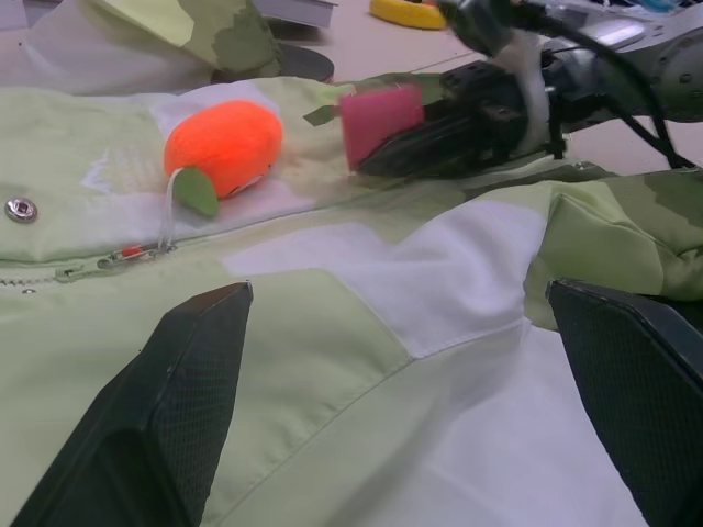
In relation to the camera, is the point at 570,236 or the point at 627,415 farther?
the point at 570,236

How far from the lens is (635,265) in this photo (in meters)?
0.194

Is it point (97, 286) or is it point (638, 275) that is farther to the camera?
point (638, 275)

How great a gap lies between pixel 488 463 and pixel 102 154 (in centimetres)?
27.0

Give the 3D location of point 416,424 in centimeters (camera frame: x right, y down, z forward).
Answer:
(2.1, 5.2, 14.0)

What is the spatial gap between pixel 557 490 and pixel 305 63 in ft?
1.349

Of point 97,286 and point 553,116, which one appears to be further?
point 553,116

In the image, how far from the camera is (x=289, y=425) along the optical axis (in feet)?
0.446

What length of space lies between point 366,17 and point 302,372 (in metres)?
0.604

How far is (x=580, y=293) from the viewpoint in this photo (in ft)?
0.287

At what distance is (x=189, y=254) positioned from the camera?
0.726ft

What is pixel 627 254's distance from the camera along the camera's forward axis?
193 mm

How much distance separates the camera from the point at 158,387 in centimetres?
6.1

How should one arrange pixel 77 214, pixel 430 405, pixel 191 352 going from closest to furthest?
pixel 191 352, pixel 430 405, pixel 77 214

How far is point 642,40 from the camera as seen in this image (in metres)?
0.244

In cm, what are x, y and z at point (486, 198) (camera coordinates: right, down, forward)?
(6.2, -3.1, 20.0)

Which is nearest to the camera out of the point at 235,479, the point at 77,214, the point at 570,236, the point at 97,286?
the point at 235,479

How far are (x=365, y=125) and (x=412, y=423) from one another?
0.176 meters

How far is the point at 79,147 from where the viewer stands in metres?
0.262

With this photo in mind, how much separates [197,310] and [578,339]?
0.248 ft

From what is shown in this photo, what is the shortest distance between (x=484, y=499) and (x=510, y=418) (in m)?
0.033

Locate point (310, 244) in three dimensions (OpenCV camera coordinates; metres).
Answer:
(-0.022, -0.011, 0.237)

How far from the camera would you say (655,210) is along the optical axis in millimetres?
212
